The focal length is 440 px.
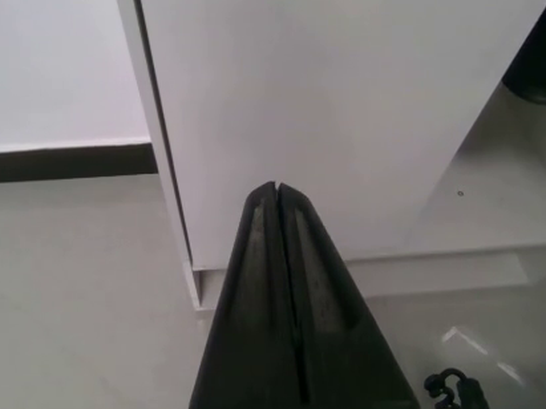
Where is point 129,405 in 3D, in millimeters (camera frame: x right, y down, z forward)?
(-154, 215, 446)

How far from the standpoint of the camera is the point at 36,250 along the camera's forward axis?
0.534 metres

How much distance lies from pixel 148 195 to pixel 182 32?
0.396 meters

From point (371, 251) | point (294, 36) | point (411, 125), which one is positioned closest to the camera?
point (294, 36)

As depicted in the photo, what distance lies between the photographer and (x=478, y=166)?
1.612 ft

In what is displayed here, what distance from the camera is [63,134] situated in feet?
1.780

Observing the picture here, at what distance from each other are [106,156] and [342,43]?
0.424 meters

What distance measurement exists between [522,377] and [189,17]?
51.1cm

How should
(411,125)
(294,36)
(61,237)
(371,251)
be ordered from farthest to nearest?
(61,237) → (371,251) → (411,125) → (294,36)

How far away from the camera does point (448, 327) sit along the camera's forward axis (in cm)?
52.1

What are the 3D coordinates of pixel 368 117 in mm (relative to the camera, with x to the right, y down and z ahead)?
(61, -57, 289)

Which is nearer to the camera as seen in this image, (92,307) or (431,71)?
(431,71)

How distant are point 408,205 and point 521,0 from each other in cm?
17.7

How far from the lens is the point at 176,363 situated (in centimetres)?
47.4

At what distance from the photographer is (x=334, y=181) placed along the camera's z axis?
33.9cm

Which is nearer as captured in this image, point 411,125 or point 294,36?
point 294,36

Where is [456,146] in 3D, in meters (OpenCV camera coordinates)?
(0.130, -0.041, 0.322)

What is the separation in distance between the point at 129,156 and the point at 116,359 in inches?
10.40

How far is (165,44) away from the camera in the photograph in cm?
22.4

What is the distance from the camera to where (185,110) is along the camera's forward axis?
0.856 ft

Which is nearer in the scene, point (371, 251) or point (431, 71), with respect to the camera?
point (431, 71)

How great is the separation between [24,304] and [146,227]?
0.567 ft

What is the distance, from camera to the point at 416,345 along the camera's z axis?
50.7cm
